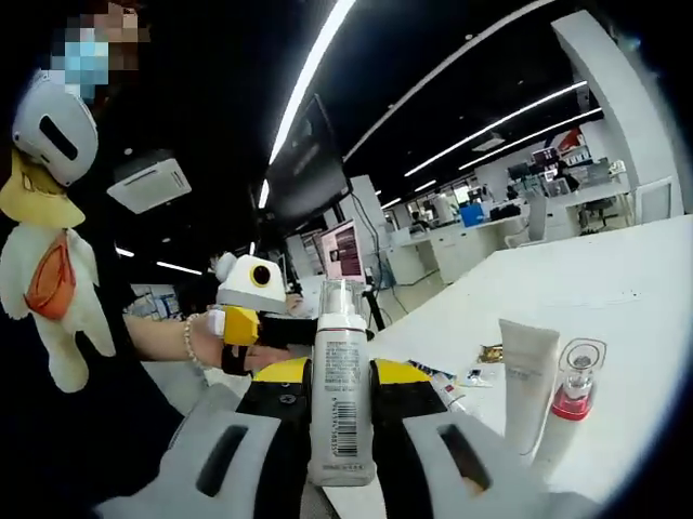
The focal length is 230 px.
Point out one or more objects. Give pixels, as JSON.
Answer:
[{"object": "white table", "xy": [639, 303]}, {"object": "red collar", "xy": [572, 402]}, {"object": "white tube", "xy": [524, 381]}, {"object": "clear pump bottle", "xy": [340, 406]}]

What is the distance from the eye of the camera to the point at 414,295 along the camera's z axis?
10.707 feet

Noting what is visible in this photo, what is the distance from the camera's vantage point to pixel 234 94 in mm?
1572

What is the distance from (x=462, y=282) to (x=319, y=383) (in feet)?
2.921

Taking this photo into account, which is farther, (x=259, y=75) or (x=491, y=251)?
(x=491, y=251)

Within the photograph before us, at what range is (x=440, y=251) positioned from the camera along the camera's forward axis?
2999 millimetres

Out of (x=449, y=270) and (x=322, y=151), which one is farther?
(x=449, y=270)

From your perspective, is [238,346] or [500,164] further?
[500,164]

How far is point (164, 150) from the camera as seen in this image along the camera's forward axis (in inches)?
68.74

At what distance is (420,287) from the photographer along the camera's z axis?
11.558ft

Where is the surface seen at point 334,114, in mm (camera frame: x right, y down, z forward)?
(-119, -1941, 2581)

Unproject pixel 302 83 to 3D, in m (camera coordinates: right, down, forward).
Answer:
(-0.351, -1.541, 1.532)

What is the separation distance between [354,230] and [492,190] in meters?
6.007

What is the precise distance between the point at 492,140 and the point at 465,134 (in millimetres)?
1249

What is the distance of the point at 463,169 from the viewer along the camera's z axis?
514.6 centimetres

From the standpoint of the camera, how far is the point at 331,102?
90.52 inches

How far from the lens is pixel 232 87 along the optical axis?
1468mm

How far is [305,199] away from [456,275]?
8.714 feet
